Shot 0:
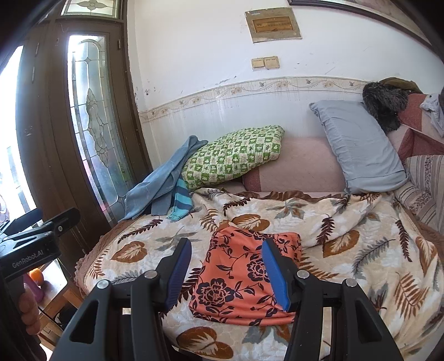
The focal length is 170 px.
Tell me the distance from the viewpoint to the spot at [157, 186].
Maybe 770 millimeters.
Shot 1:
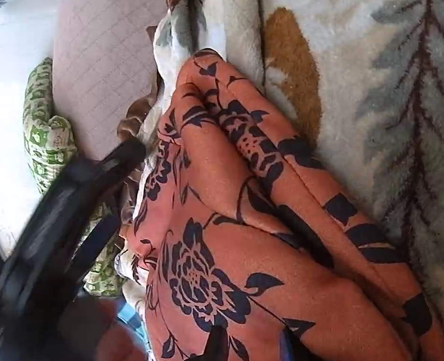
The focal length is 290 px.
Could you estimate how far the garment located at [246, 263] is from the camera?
That's 116 millimeters.
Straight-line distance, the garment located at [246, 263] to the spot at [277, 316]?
Close to 26 millimeters.
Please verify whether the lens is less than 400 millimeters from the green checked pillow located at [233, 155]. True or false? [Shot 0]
False
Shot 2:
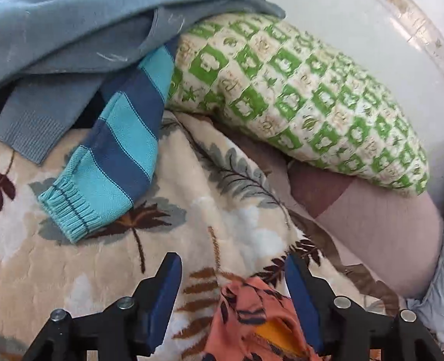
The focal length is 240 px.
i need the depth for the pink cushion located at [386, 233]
The camera is 427 millimeters from the pink cushion located at [386, 233].
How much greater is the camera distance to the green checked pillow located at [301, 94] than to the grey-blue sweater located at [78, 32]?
Depth difference is 134 millimeters.
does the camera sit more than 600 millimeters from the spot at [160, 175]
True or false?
False
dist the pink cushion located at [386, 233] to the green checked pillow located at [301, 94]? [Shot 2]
Somewhere around 373 millimeters.
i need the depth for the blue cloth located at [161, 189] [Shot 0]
That's 781 millimeters.
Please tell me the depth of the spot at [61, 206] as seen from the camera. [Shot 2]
Approximately 177 millimeters.
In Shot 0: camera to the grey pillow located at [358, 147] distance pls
It's 581 millimeters away.
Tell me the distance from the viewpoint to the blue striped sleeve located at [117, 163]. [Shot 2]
231 millimeters from the camera.
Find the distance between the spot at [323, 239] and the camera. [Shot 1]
It's about 107 millimeters away.
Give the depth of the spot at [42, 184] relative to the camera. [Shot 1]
Approximately 559 millimeters.
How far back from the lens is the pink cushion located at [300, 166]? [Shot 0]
Around 775 millimeters.
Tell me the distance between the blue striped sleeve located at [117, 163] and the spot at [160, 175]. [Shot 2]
Looks like 53 millimeters.
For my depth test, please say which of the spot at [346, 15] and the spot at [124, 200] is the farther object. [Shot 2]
My answer is the spot at [346, 15].
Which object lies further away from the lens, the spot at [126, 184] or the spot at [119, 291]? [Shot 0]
That's the spot at [126, 184].
